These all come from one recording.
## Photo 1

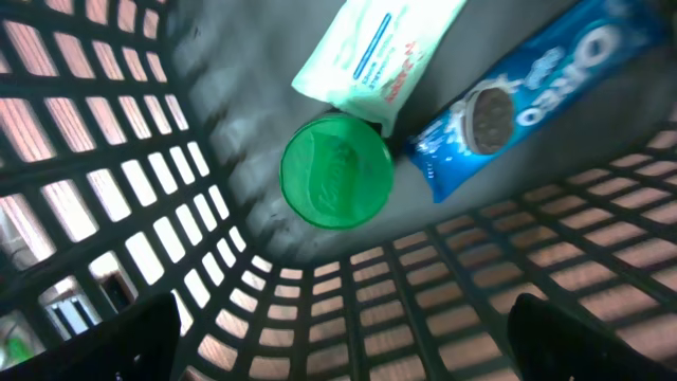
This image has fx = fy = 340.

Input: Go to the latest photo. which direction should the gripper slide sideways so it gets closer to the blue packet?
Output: Right
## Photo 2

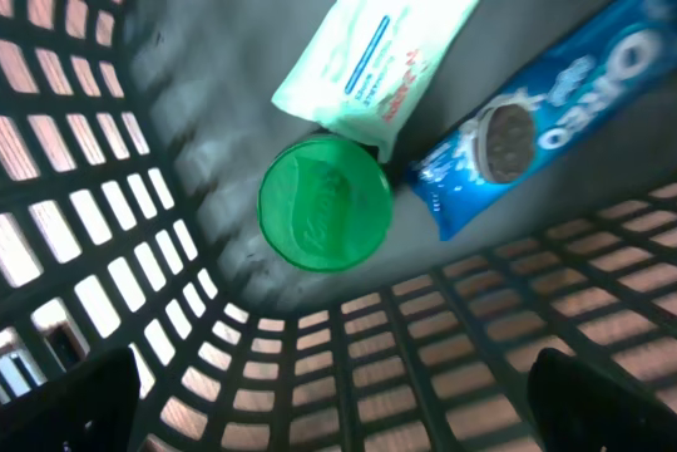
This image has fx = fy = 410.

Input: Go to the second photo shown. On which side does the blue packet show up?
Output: Right
